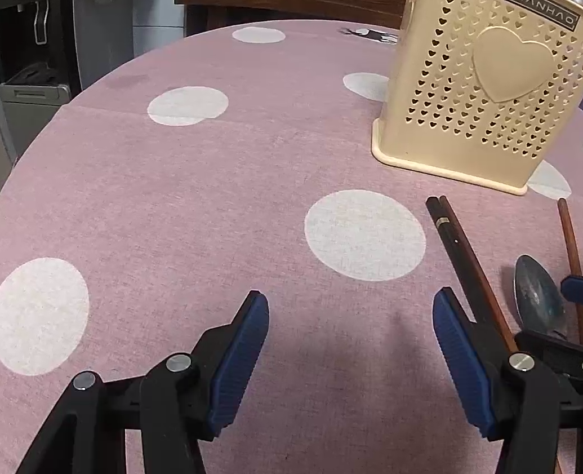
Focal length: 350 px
Input: I'm wondering how far the surface at column 60, row 194 is from the surface at column 515, row 383.
Output: Approximately 249 millimeters.
Input: How big is the depth gap between the surface at column 422, row 155 and the surface at column 260, row 214?
Output: Approximately 31 millimeters.
Input: Estimate the camera's range to the surface at column 194, row 233.
Output: Approximately 183 millimeters.
Input: What depth would a depth sensor at the camera report for the surface at column 515, row 383?
Output: Approximately 62 millimeters.
Input: Looking at this photo, what's the depth of the surface at column 60, row 194?
Output: Approximately 191 millimeters.
